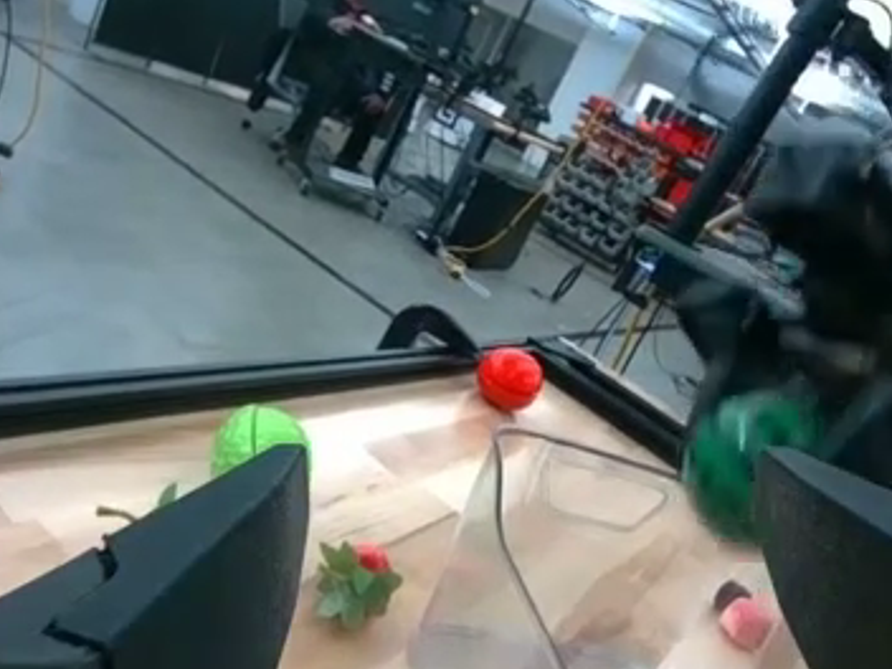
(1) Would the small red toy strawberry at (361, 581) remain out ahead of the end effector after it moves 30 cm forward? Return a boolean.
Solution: False
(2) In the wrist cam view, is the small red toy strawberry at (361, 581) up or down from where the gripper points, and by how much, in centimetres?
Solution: 15.1 cm down
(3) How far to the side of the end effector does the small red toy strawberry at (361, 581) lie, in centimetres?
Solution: 5.1 cm to the left
